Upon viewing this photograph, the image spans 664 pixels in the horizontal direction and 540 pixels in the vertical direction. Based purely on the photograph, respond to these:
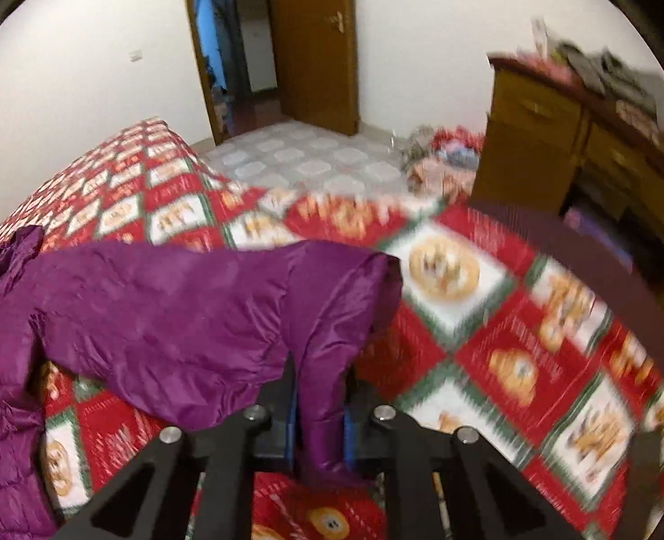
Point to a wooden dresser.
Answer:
(562, 132)

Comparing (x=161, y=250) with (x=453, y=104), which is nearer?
(x=161, y=250)

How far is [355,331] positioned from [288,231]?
236mm

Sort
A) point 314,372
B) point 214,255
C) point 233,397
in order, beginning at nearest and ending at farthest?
1. point 314,372
2. point 233,397
3. point 214,255

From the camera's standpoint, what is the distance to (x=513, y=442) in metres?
0.14

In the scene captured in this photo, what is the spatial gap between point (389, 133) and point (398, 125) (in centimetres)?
10.8

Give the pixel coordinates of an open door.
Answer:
(311, 51)

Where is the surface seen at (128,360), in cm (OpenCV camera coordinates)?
(-16.6, 7.1, 17.0)

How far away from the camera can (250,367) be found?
0.16 meters

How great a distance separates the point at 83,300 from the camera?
0.21 m

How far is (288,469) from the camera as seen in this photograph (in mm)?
61

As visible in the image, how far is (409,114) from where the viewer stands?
1580mm

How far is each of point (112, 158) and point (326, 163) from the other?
1.33 meters

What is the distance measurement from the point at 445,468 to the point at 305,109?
8.676ft

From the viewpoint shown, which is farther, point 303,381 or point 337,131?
point 337,131

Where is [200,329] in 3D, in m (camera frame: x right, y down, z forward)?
(-0.100, 0.045, 0.189)

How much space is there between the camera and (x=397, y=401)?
0.545 ft

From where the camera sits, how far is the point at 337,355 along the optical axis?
84 mm

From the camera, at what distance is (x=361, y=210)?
0.31 metres
